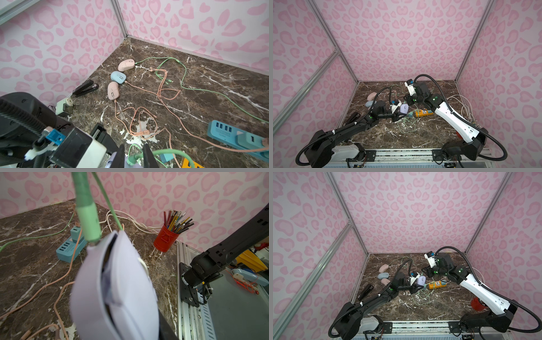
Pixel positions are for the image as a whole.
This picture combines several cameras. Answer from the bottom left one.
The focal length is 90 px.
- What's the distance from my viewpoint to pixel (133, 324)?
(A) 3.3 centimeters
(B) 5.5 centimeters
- B
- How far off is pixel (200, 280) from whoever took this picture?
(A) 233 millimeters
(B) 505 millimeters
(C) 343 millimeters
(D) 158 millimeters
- C
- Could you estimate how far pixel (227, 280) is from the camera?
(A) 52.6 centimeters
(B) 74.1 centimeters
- A
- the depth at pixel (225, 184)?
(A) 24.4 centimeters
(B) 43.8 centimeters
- B
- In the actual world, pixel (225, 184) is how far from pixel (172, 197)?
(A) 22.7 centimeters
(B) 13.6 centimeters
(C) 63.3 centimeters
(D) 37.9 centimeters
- A
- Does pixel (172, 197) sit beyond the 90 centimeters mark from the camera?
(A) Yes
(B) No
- B
